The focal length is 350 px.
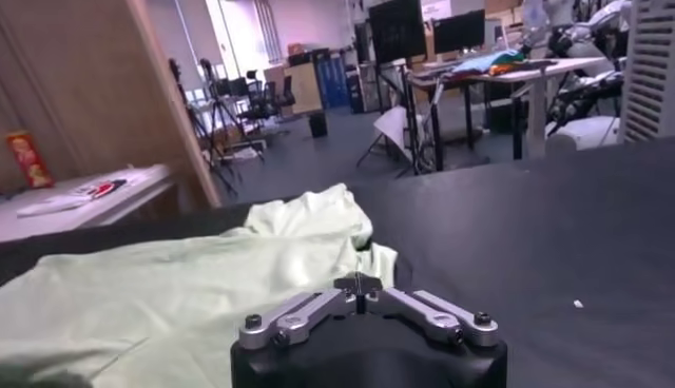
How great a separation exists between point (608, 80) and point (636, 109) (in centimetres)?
20.7

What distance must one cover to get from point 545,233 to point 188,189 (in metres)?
1.182

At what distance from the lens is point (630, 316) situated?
9.26 inches

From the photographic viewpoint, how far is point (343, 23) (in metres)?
6.733

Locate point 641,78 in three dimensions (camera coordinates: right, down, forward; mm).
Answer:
(883, -355, 1005)

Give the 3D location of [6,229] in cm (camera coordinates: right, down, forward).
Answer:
(-79.5, 7.0, 82.2)

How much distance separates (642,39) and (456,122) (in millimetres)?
2958

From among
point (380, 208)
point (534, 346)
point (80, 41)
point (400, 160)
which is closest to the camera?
point (534, 346)

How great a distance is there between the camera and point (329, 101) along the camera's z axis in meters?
7.273

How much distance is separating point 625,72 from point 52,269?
155.2cm

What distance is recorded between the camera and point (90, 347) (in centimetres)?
29.6

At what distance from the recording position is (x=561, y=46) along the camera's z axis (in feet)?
6.966

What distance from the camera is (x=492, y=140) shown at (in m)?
3.246

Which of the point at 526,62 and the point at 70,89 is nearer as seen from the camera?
the point at 70,89

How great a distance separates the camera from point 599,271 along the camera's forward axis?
280mm

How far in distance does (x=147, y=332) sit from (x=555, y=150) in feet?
8.941

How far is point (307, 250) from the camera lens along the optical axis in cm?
40.2

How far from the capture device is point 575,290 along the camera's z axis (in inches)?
10.54

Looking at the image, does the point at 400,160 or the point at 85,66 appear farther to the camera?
the point at 400,160

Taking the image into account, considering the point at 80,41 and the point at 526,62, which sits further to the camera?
the point at 526,62

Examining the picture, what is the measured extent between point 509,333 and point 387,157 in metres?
3.290

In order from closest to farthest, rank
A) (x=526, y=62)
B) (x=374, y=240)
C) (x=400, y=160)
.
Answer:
(x=374, y=240) → (x=526, y=62) → (x=400, y=160)

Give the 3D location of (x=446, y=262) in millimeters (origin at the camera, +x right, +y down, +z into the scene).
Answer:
(104, 60, 338)
